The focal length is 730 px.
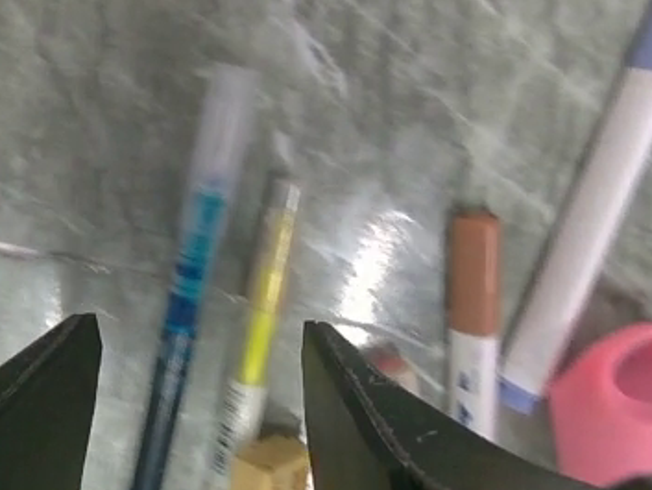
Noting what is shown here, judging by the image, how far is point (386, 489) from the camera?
2.86 inches

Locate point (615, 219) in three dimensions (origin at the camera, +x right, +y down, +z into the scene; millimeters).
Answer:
(72, -6, 193)

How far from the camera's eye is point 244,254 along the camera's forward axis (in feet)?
0.61

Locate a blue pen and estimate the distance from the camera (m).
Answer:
[178, 392], 0.187 m

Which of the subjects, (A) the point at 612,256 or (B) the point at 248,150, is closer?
(B) the point at 248,150

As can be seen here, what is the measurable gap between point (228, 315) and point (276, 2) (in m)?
0.08

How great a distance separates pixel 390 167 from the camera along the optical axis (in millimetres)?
188

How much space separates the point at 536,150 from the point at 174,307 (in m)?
0.10

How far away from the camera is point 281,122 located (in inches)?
7.09

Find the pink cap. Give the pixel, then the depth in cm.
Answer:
(647,402), 17.9 cm

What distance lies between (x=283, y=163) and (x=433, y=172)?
39 millimetres

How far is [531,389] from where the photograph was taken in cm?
19.8

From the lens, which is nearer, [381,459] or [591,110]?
[381,459]

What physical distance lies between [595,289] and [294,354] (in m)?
0.08

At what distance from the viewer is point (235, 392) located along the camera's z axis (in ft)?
0.62

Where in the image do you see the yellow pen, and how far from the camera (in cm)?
(250, 355), 18.6 cm

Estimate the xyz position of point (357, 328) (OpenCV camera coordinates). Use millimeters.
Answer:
(8, 22, 197)

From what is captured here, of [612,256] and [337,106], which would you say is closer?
[337,106]

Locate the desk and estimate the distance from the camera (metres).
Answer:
(10, 23), 0.162 metres

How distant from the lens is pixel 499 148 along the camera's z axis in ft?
0.63

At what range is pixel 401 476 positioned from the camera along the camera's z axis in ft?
0.24
